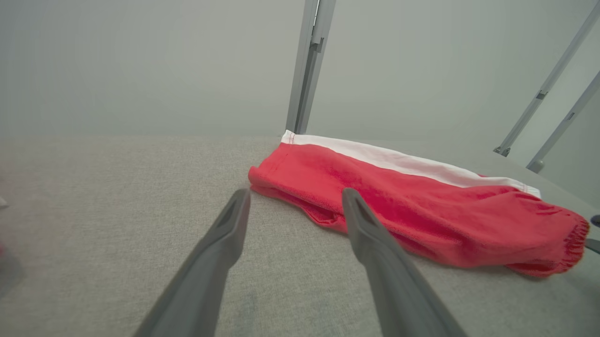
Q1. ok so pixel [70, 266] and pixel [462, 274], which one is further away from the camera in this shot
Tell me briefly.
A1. Comparing pixel [462, 274] and pixel [70, 266], the more distant object is pixel [462, 274].

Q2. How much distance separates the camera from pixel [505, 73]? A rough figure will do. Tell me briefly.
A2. The distance from the camera to pixel [505, 73] is 29 inches.

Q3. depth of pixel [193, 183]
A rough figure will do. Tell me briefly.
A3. Measured from the camera, pixel [193, 183] is 9 inches away.

